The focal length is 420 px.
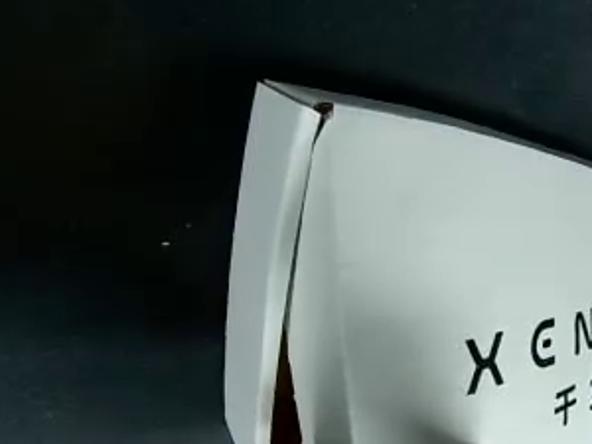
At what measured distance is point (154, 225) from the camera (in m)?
0.12

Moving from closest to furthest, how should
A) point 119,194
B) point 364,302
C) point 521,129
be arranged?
point 364,302
point 119,194
point 521,129

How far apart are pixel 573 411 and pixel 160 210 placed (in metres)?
0.17

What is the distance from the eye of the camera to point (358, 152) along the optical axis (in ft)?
0.32

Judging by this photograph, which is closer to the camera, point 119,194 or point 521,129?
point 119,194

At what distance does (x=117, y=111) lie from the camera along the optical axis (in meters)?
0.10

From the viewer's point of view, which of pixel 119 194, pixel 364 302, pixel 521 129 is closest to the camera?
pixel 364 302

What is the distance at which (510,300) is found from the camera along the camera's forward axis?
0.374ft

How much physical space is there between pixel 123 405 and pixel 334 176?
0.13 meters

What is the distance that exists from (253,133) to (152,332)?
77 mm

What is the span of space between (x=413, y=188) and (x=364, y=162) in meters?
0.01

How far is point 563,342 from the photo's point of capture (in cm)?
12.5

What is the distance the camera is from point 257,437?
0.13 m

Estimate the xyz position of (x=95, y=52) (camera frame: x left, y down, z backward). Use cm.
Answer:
(5.5, -4.6, -9.5)

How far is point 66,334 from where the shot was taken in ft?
0.41

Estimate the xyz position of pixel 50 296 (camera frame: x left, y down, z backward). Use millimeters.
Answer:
(82, 19, -118)

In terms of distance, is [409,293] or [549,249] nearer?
[409,293]

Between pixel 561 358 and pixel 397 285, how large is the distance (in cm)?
8.3

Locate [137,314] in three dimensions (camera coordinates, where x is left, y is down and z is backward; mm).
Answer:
(56, 29, -135)

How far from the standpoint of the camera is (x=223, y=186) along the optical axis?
127 mm

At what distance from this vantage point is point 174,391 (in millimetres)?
156

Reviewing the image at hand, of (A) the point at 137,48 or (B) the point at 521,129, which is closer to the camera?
(A) the point at 137,48

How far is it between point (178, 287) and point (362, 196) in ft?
0.24
